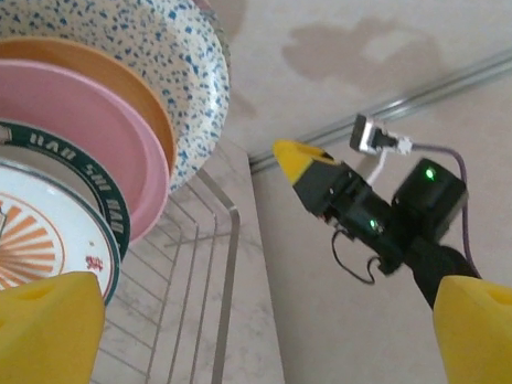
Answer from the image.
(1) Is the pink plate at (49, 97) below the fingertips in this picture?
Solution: No.
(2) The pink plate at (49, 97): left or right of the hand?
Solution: I'd say left.
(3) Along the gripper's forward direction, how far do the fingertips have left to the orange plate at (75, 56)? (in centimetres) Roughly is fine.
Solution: 25 cm along the approach axis.
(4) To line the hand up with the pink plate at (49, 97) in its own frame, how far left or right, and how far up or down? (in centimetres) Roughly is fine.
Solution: Move the gripper 16 cm left and 4 cm down.
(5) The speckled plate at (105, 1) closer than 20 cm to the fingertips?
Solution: no
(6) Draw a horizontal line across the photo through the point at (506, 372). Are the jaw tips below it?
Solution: No.
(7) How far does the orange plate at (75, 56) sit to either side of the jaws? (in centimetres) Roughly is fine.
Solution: Close to 15 cm left.
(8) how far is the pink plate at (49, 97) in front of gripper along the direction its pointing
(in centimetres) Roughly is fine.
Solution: Around 22 cm forward.
